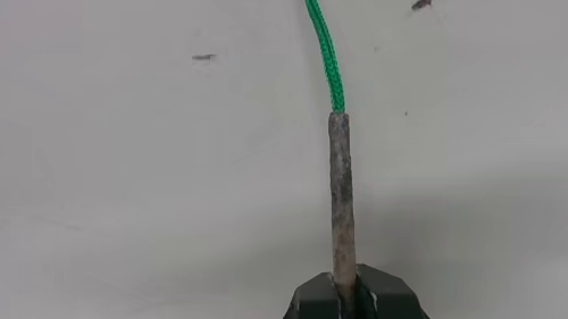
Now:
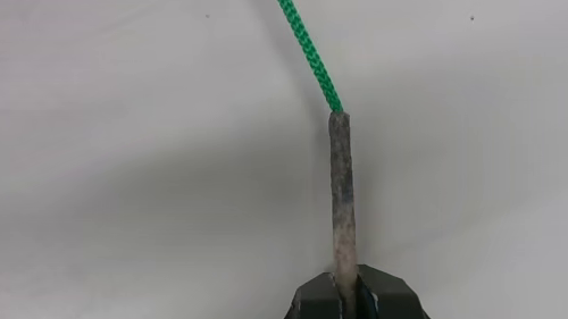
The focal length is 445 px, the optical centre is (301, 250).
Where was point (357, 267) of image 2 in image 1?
on the gripper
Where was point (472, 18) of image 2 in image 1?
out of view
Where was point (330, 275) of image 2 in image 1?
on the gripper
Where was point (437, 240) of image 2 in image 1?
out of view
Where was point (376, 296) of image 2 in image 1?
on the gripper
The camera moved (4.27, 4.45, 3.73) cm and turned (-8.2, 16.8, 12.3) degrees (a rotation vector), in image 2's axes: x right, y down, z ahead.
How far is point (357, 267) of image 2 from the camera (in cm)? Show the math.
Match in image 1: it moves with the camera, so can't triangulate
Depth ~ 8.8 cm
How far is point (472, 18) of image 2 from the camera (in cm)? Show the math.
Match in image 1: out of view, so can't triangulate
Depth ~ 11.6 cm
